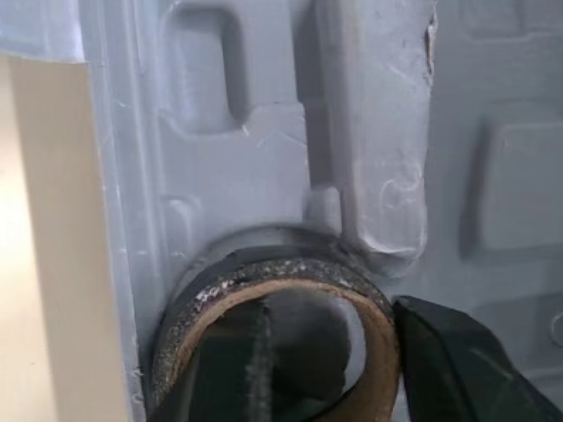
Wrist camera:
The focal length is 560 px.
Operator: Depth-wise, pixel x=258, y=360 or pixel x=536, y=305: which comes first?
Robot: Pixel x=258, y=360.
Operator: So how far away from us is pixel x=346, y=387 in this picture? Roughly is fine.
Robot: About 10 centimetres.
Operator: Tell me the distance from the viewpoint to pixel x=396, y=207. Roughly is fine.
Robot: About 10 centimetres.
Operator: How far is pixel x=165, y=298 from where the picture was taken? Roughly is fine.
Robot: About 10 centimetres.
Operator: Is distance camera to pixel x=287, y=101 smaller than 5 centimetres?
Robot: No.
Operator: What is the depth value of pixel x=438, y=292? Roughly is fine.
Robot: About 11 centimetres.
